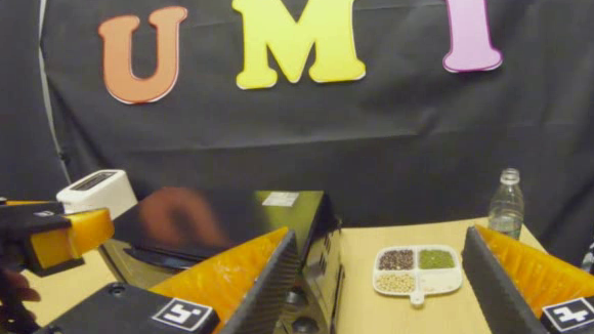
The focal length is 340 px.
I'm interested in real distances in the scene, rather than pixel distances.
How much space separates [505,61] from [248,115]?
0.728 metres

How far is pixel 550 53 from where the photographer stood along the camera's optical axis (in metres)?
0.641

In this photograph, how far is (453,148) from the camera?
31.34 inches

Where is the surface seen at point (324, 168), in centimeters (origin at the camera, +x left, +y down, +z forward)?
(-7.3, 0.5, 89.2)

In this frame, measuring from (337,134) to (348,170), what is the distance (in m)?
0.114

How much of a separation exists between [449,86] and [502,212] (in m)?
0.456

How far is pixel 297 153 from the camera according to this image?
0.896 meters

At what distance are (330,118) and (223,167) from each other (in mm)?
351

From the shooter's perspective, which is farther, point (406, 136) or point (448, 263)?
point (406, 136)

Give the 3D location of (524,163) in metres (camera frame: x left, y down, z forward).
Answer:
(-0.613, 0.014, 0.746)

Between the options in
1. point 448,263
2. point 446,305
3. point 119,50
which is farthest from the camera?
point 119,50

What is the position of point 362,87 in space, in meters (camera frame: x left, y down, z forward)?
(-0.168, -0.235, 0.825)

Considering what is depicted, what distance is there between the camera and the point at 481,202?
813mm

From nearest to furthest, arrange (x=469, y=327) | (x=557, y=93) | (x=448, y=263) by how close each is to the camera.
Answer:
(x=469, y=327) < (x=448, y=263) < (x=557, y=93)

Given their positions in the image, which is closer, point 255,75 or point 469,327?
point 469,327

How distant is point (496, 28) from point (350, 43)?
40.5 centimetres

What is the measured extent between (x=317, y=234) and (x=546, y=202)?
2.398 ft

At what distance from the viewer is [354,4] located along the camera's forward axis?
2.538 ft

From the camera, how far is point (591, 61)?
58.3 centimetres

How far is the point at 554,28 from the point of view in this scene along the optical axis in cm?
61.1

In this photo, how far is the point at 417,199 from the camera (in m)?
0.859

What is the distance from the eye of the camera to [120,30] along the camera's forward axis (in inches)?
33.14
